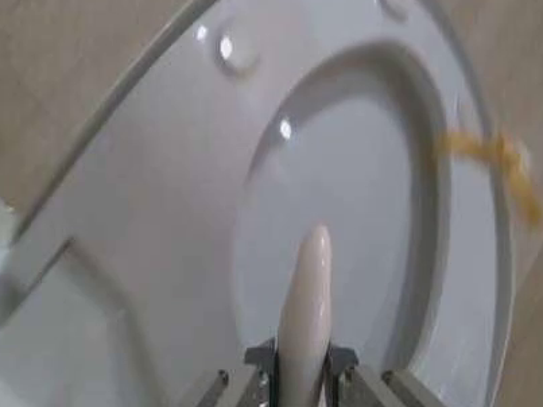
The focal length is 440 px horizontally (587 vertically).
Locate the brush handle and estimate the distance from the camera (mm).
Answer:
(306, 314), 174 mm

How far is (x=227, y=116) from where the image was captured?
1.101 feet

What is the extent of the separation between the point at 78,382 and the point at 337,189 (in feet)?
0.89

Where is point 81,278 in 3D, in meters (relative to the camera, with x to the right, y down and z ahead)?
(-0.141, 0.042, 0.325)

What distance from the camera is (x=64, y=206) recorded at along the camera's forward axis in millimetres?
313

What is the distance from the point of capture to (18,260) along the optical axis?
1.034 feet

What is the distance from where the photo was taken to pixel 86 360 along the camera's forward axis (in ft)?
1.08

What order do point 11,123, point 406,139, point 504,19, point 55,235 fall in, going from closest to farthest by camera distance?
point 55,235
point 406,139
point 11,123
point 504,19

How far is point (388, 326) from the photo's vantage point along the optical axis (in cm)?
44.2

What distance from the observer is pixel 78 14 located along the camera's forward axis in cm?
60.9

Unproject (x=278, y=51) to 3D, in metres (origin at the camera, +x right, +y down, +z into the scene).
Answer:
(0.005, -0.095, 0.372)

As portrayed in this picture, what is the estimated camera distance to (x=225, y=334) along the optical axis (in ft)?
1.09

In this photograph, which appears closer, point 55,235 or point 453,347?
point 55,235

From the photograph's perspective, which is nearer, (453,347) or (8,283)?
(8,283)

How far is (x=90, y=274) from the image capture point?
326mm

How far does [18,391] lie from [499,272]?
1.489 ft

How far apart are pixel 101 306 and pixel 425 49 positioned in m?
0.39

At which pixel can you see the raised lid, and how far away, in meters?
[170, 152], 0.320 meters

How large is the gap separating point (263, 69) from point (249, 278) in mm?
134
